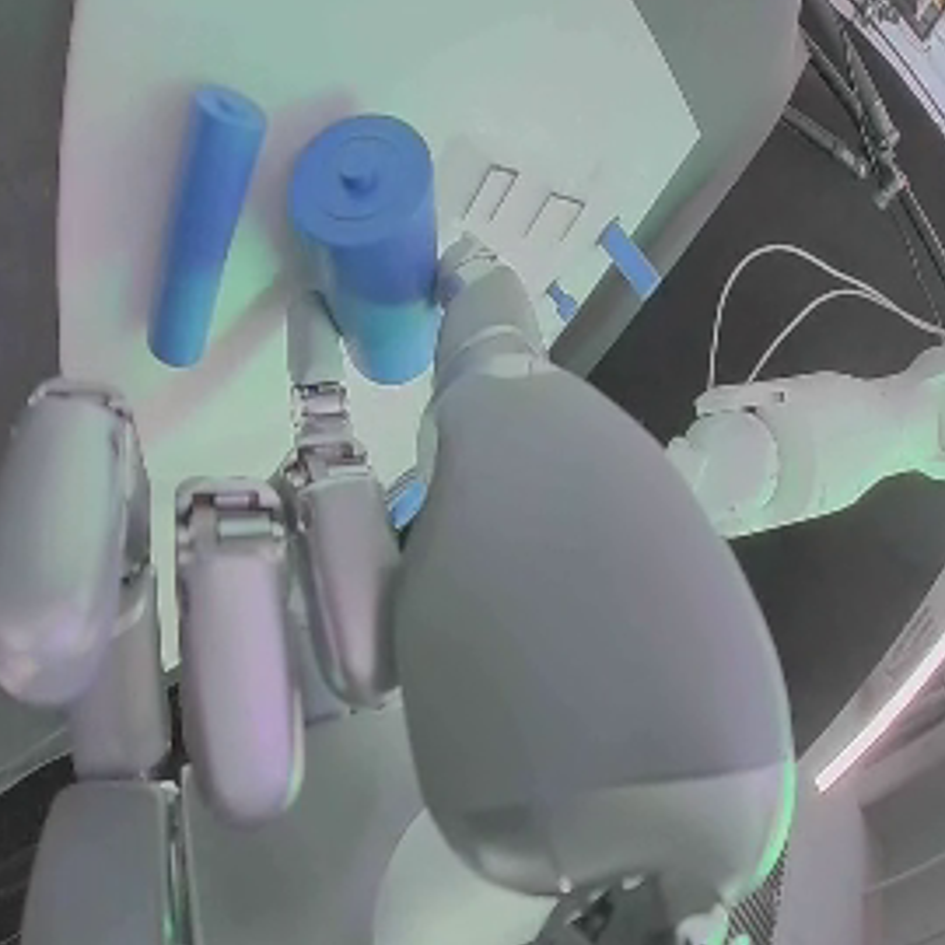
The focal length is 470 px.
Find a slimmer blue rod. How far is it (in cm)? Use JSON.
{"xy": [204, 218], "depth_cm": 8.1}
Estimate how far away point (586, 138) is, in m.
0.193
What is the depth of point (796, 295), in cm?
60.5
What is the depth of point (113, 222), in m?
0.082
